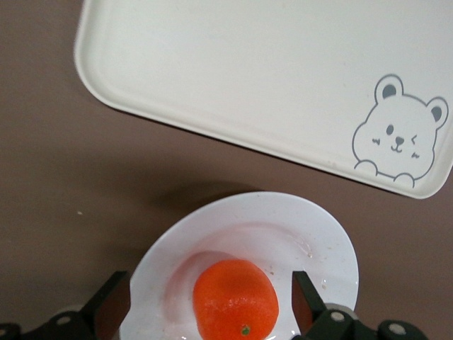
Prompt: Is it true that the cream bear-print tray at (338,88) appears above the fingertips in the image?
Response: yes

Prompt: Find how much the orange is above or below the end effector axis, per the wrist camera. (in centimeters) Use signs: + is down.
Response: 4.1

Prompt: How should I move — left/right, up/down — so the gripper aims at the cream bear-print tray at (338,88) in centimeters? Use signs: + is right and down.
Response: [11.3, -13.3]

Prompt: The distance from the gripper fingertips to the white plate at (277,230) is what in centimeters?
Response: 11.0

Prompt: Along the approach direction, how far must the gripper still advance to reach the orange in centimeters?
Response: 5.0

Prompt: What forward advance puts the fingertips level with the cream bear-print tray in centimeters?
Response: 10.4

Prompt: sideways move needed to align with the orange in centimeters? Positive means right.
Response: 1.5

